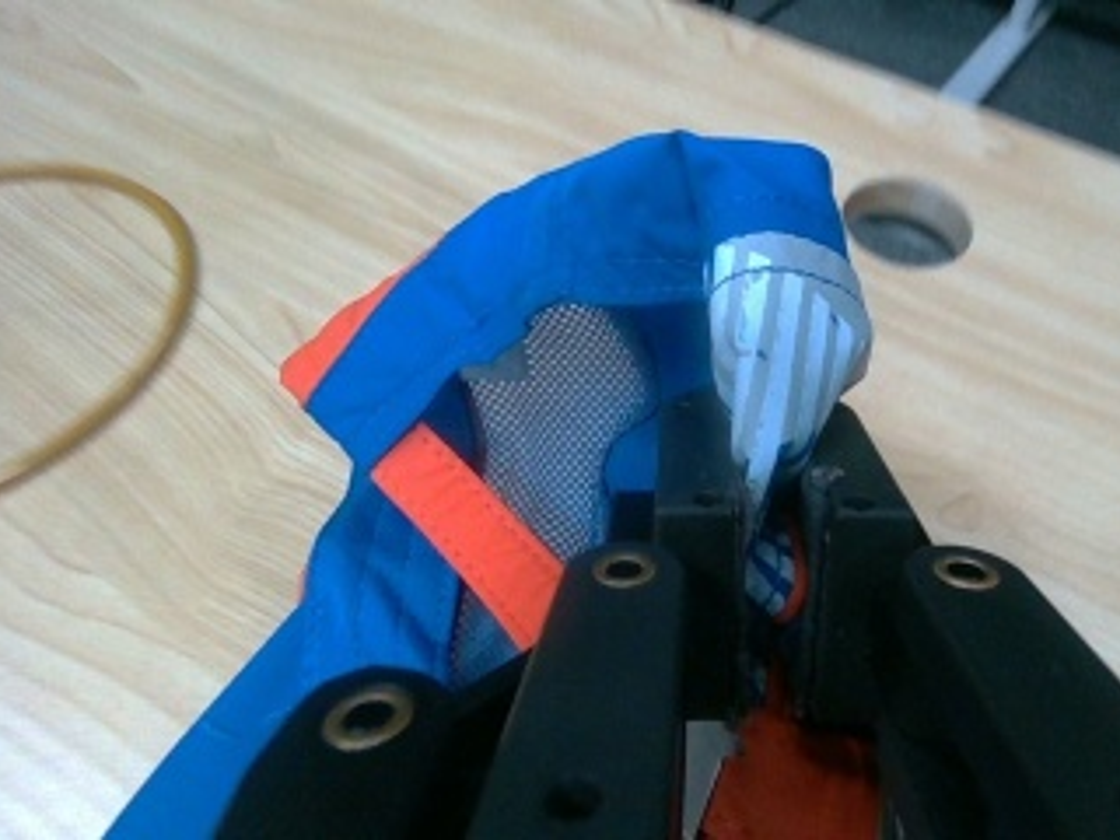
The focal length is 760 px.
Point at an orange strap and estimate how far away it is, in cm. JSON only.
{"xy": [477, 533], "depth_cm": 10.5}
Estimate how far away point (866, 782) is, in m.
0.086
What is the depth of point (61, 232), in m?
0.279
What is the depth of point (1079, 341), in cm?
25.9
